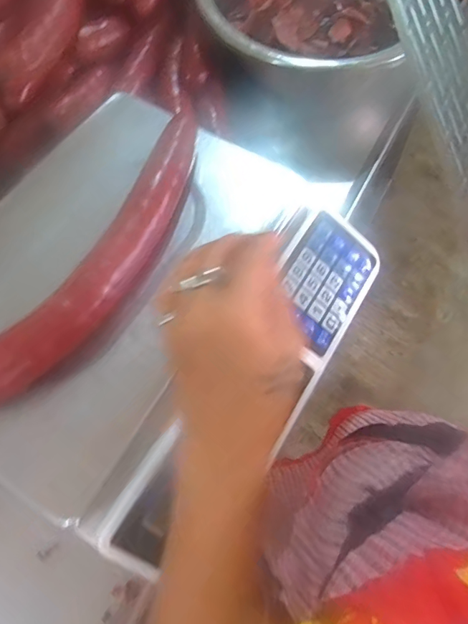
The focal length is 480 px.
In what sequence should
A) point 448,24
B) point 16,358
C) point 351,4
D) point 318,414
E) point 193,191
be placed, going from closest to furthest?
point 448,24 < point 16,358 < point 193,191 < point 351,4 < point 318,414

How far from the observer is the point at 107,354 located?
37.9 centimetres

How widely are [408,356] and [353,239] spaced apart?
38.57 inches

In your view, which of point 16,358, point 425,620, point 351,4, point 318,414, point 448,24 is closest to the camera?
point 425,620

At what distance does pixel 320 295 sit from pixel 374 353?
97.2 centimetres

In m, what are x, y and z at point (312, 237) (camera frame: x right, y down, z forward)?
(0.075, -0.072, 0.435)

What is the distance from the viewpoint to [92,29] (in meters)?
0.512

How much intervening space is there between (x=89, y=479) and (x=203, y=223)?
0.685 ft

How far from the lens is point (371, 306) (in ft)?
4.620

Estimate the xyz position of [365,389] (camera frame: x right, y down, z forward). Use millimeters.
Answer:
(369, 202, 1329)

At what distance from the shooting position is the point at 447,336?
1378mm

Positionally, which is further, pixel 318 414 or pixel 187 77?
pixel 318 414

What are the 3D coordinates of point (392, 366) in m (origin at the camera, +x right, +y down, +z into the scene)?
(0.450, 0.143, 1.332)

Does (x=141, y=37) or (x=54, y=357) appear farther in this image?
(x=141, y=37)

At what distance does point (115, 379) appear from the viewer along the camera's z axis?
37.9 centimetres

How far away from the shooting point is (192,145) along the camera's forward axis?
421mm

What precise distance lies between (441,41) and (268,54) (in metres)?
0.250

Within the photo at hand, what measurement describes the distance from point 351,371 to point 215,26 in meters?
1.031

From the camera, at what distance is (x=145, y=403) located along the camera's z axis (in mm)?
380

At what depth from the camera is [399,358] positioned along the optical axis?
4.351 ft

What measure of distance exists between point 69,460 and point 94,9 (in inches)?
18.32

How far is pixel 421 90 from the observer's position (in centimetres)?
29.8

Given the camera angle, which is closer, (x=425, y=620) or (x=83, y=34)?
(x=425, y=620)
